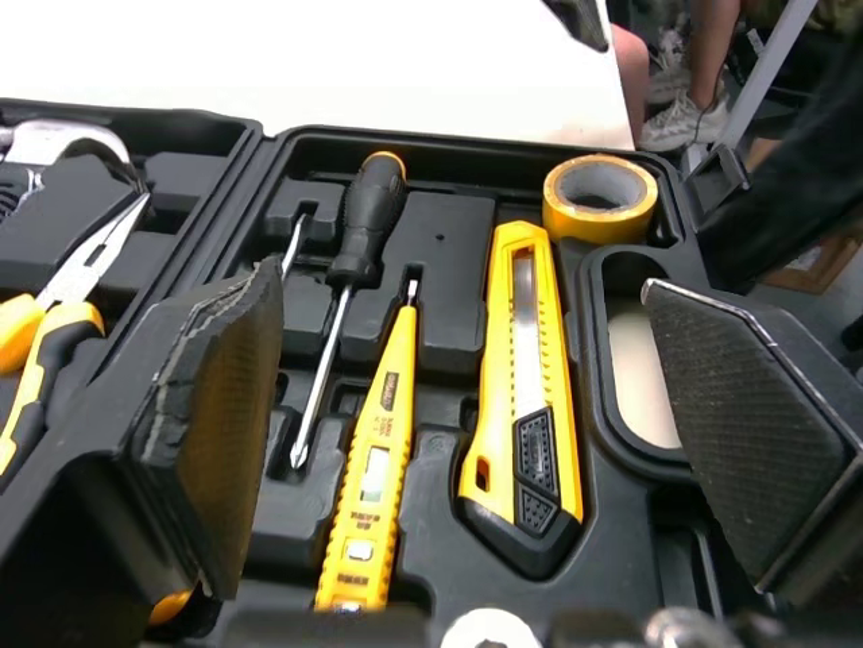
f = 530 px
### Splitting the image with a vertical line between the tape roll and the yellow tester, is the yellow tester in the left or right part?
left

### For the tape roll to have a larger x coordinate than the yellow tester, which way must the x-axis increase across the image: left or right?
right

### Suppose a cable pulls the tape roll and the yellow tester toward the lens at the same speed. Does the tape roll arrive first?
no

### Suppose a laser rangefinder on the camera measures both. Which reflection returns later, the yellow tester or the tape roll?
the tape roll

